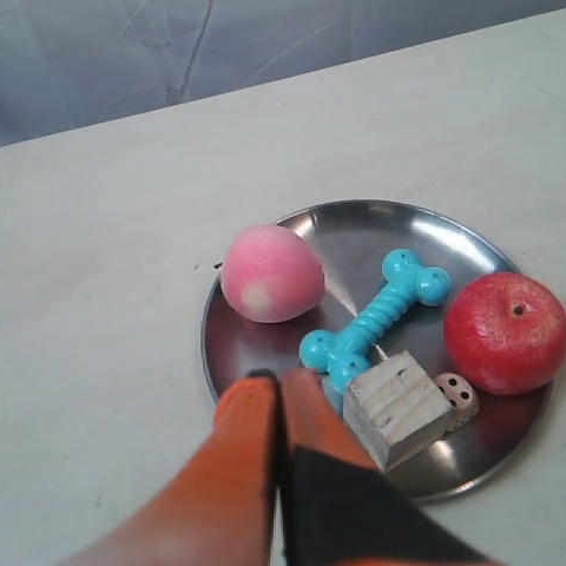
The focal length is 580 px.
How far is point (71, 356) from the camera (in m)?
0.455
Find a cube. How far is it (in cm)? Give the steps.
Position in the image: (397, 408)
Endpoints: (367, 370), (424, 447)
Apparent size = √((424 - 367)² + (447 - 370)²) = 96 px
True size ≈ 6.0 cm
Depth = focal length · true size / apparent size = 580 · 6.0 / 96 = 36.2 cm
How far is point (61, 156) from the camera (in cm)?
60.7
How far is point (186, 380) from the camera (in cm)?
43.6
